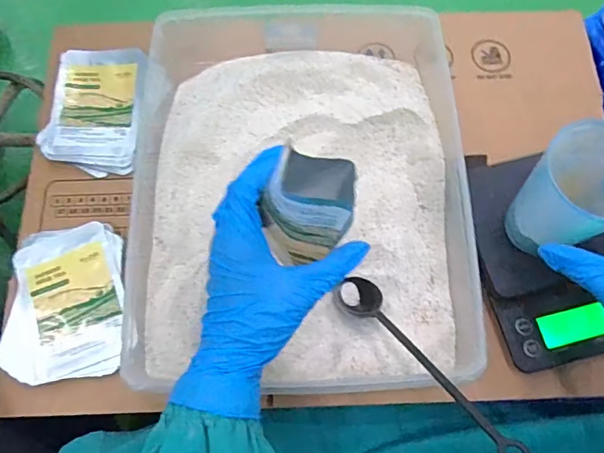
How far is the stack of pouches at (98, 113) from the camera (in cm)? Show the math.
Opposite edges: (94, 50), (94, 177)
Physical size ≈ 13.2 cm
Size in pixels = 177 - 50 = 127 px
Focal length ≈ 510 px
Distance from the camera = focal length · physical size / size in pixels = 510 · 13.2 / 127 = 53.0 cm
